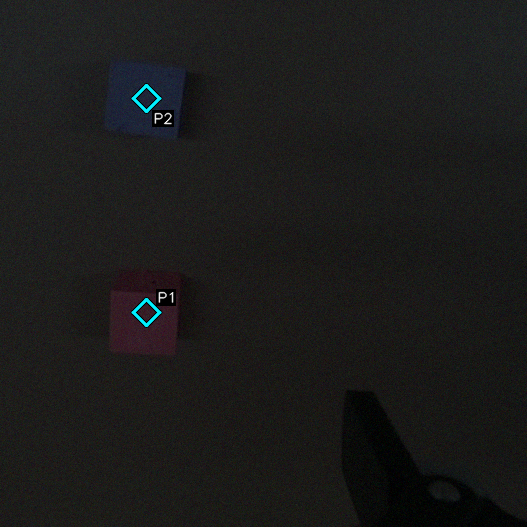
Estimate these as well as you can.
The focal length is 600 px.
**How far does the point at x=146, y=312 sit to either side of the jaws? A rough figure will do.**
It's 4 centimeters to the left.

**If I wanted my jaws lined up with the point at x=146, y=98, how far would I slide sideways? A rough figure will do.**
4 centimeters to the left, more or less.

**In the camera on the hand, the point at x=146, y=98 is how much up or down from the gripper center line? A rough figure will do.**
12 centimeters up in the tool frame.

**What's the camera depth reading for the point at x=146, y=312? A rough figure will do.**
The point at x=146, y=312 sits about 53 centimeters away.

